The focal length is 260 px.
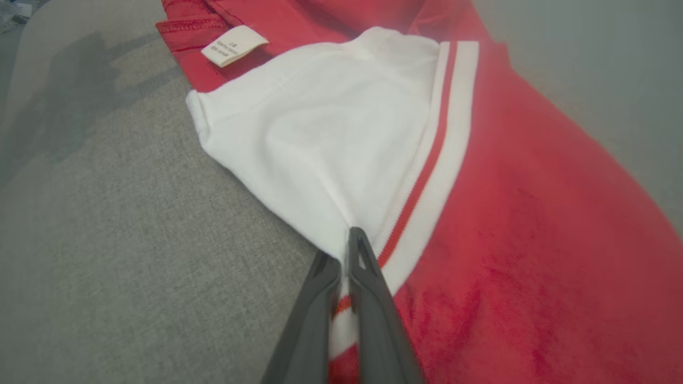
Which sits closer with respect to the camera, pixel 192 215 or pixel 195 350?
pixel 195 350

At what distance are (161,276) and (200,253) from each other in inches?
0.76

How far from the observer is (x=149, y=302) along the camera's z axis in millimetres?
112

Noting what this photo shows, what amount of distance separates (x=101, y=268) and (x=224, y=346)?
3.11 inches

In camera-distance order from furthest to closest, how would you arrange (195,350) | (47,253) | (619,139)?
(619,139), (47,253), (195,350)

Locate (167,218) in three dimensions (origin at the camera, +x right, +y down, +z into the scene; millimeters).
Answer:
(-83, 3, 125)

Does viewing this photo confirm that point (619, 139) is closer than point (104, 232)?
No

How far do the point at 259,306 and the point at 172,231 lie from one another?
0.201 ft

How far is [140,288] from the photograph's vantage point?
0.12m

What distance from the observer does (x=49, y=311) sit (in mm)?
115

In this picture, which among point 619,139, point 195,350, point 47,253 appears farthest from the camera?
point 619,139

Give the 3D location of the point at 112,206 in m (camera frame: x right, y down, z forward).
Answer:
(-0.107, -0.002, 0.120)

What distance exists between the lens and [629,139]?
160mm

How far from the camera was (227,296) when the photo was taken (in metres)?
0.11

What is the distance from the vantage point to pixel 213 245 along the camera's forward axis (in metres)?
0.12

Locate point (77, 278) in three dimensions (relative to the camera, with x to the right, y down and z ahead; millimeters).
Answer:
(-128, 32, 122)

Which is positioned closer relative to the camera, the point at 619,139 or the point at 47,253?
the point at 47,253

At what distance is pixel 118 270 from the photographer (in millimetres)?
122

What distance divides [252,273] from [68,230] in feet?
0.29

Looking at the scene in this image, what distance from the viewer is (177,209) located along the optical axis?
0.401 feet

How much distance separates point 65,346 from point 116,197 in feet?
0.22

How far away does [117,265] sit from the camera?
4.87 inches
